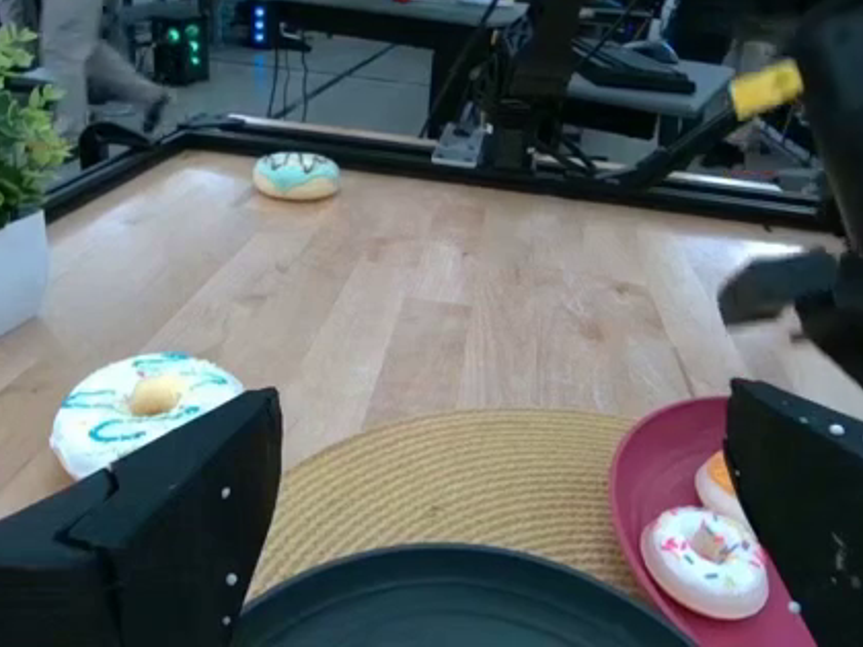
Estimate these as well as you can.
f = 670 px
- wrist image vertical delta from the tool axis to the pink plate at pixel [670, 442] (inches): down 5
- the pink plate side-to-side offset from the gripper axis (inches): right 4
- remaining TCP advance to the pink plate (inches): 8
